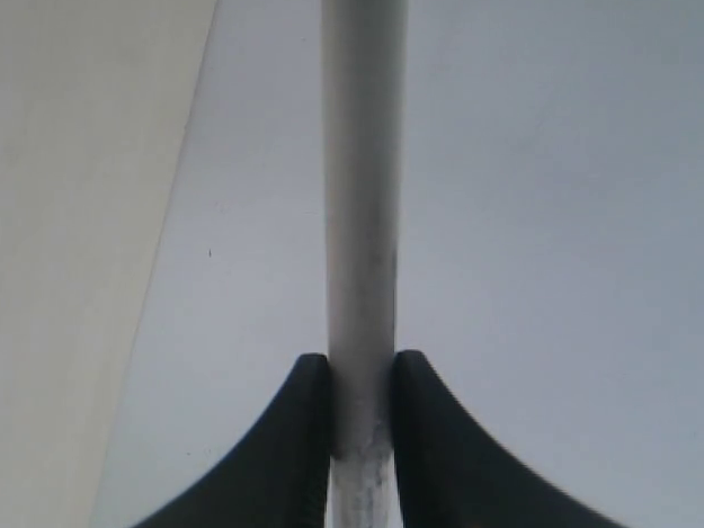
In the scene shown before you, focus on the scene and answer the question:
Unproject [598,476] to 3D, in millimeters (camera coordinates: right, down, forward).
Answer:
(178, 153, 410)

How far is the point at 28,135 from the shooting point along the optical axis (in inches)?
10.69

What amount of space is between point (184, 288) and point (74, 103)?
0.193 metres

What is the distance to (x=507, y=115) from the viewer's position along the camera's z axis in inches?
13.06

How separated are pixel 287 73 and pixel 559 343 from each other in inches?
10.05

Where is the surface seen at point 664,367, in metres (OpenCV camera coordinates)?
(0.202, 0.067, 0.366)

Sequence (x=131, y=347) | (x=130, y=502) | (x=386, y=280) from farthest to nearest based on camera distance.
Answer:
(x=130, y=502)
(x=131, y=347)
(x=386, y=280)

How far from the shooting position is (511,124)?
0.333 m

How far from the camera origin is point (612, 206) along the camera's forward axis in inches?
13.26

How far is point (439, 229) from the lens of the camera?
37.0 cm

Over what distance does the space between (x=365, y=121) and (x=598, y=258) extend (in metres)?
0.308

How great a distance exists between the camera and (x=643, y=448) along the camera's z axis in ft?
1.284

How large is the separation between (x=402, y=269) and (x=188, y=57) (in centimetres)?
20.8

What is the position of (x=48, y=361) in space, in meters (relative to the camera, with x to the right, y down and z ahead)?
(-0.210, 0.068, 0.392)

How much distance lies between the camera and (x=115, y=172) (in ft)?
1.180

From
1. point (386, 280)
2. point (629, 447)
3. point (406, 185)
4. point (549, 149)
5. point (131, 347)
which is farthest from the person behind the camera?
point (131, 347)

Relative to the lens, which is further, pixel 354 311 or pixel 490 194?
pixel 490 194

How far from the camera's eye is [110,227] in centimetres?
38.5

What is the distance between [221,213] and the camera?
415 millimetres

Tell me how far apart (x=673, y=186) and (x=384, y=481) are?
29.1 cm

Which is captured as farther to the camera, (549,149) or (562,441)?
(562,441)

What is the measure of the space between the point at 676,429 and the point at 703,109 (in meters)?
0.210

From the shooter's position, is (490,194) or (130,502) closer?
(490,194)
